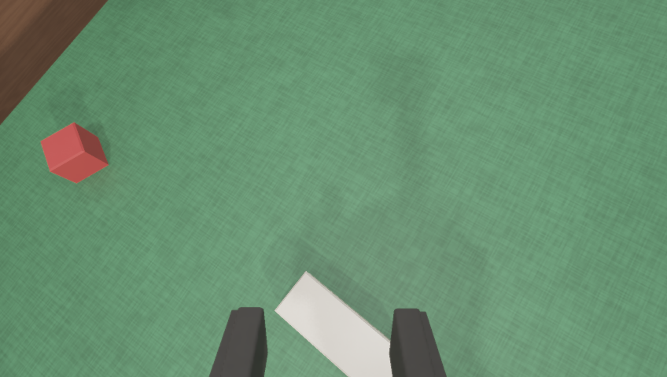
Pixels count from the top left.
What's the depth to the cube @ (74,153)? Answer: 269 mm.
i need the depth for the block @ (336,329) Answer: 220 mm.
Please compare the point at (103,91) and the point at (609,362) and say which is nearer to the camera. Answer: The point at (609,362).
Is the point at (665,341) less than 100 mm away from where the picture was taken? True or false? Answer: False.
